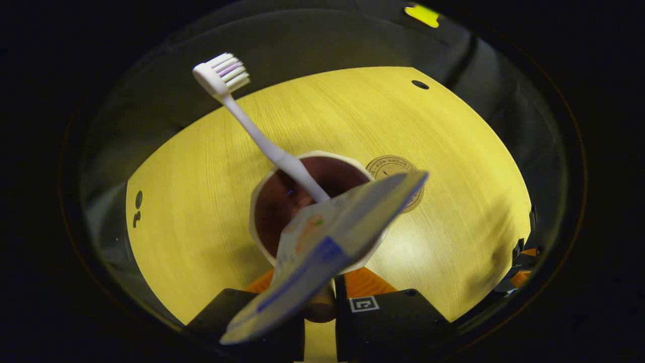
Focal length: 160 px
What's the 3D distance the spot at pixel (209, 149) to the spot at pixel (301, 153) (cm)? 17.8
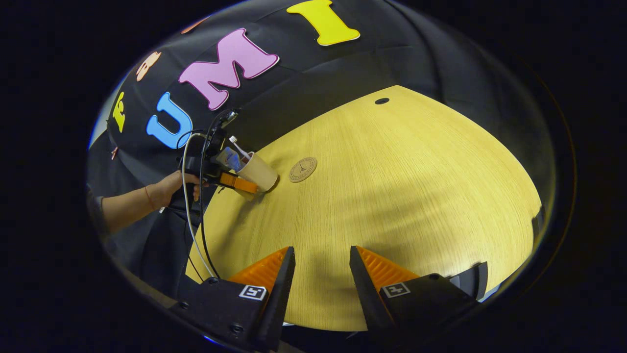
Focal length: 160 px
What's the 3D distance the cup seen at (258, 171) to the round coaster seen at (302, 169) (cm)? 11.3
